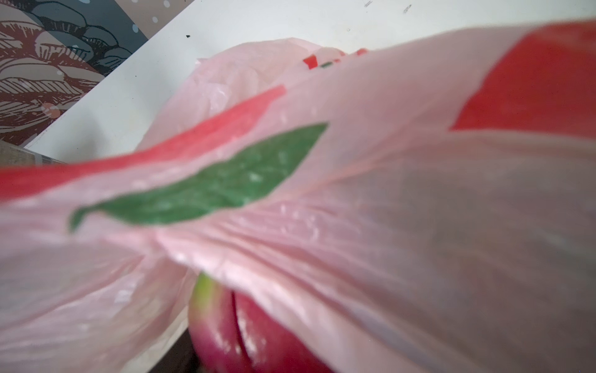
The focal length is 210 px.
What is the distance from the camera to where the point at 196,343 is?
2.58 inches

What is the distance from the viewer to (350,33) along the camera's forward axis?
0.215 m

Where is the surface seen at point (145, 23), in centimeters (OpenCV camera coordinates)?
(-23.4, -23.1, 32.2)

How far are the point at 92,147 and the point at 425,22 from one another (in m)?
0.376

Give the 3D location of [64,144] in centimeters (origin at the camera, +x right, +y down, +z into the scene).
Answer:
(-28.0, -4.4, 25.0)

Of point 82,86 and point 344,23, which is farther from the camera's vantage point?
point 82,86

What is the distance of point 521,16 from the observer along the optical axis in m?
0.183

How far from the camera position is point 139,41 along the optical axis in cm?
33.0

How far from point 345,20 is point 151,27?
0.310 m

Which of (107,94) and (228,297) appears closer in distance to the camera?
(228,297)

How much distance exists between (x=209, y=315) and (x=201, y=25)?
1.037ft

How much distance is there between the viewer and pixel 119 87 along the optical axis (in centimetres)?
26.1

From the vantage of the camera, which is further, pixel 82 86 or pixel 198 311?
pixel 82 86

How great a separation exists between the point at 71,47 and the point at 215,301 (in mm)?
414

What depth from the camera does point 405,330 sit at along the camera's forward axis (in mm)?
71

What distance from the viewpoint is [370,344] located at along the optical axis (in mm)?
66

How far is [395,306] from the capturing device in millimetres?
82
